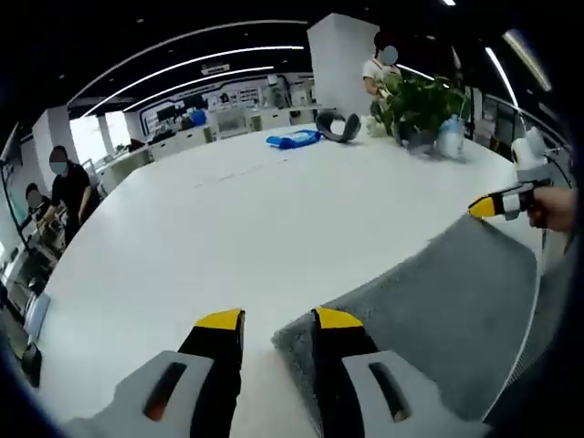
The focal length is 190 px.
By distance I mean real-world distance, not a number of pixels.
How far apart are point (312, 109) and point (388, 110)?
256.8cm

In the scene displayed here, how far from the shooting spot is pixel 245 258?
0.701 feet

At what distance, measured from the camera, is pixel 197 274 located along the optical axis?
7.83 inches

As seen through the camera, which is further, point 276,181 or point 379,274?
point 276,181

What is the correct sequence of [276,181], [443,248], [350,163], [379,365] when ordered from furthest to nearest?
1. [350,163]
2. [276,181]
3. [443,248]
4. [379,365]

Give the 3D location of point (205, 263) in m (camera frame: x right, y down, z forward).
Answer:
(-0.094, 0.049, 0.212)

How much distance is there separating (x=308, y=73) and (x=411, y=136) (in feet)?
18.535

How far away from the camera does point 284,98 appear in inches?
118.28

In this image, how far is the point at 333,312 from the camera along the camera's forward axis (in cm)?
10.0

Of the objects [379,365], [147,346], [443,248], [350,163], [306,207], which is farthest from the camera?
[350,163]

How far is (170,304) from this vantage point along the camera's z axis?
0.165 meters

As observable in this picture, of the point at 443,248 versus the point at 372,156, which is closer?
the point at 443,248

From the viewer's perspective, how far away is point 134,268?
0.686ft

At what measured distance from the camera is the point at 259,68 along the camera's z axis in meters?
4.394

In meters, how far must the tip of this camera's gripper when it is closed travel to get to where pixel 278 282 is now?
0.059

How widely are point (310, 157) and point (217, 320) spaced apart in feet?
1.533

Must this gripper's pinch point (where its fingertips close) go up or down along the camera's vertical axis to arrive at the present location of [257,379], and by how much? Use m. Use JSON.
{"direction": "down", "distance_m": 0.066}

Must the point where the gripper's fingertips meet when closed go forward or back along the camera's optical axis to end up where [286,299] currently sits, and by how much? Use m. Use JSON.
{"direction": "forward", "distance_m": 0.041}

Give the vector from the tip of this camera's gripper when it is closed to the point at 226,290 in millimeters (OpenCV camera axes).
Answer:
(-56, 18, 54)

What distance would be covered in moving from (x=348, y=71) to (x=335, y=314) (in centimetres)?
345.9

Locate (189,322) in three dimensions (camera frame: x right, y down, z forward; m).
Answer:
(-0.091, 0.095, 0.149)

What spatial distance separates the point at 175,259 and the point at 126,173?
3098mm

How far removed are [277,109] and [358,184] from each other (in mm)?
2646

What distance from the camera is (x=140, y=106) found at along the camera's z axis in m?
3.937

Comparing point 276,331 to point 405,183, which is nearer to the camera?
point 276,331

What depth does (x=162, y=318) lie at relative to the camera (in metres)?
0.149

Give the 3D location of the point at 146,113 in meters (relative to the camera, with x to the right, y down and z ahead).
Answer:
(-4.362, -3.411, 4.176)
